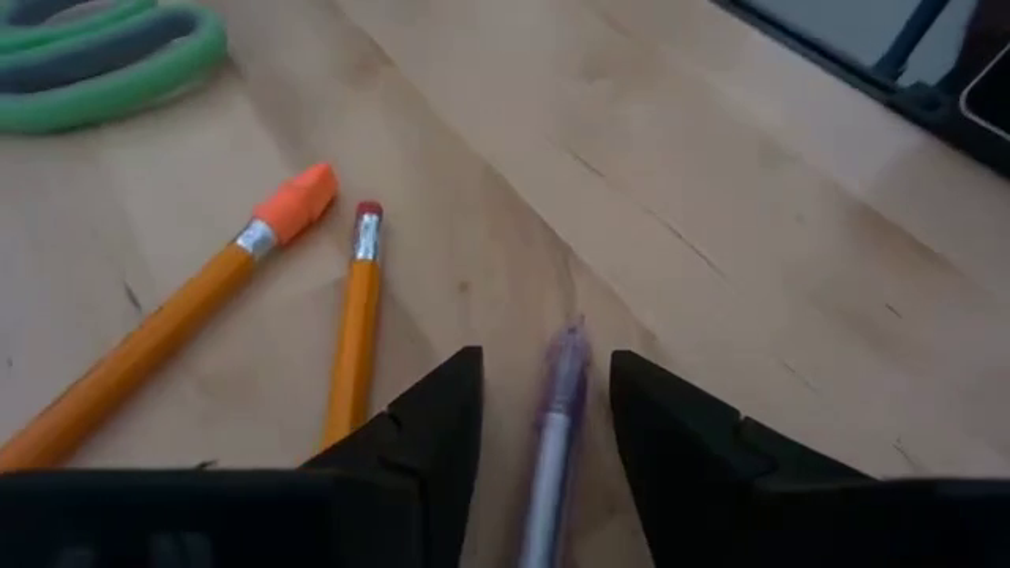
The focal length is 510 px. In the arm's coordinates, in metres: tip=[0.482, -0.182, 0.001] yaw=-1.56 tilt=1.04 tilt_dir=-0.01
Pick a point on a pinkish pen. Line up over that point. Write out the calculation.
Pinkish pen: pixel (551, 450)
Where the gripper would land: (553, 385)
Error right in the picture ≈ -0.001 m
Error up in the picture ≈ -0.015 m
Picture right, in the arm's axes = (cos(yaw), sin(yaw)) = (cos(-1.56), sin(-1.56)) = (0.011, -1.000)
Picture up, in the arm's axes = (-sin(yaw), cos(yaw)) = (1.000, 0.011)
Move = error right × picture right + error up × picture up = -0.001 × (0.011, -1.000) + (-0.015) × (1.000, 0.011) = (-0.015, 0.001) m
Goal = tip + move = (0.482, -0.182) + (-0.015, 0.001) = (0.467, -0.181) m
Length of the move = √((-0.015)² + 0.001²) = 0.015 m
Lined up already (within 0.02 m)? 0.015 < 0.02, so yes
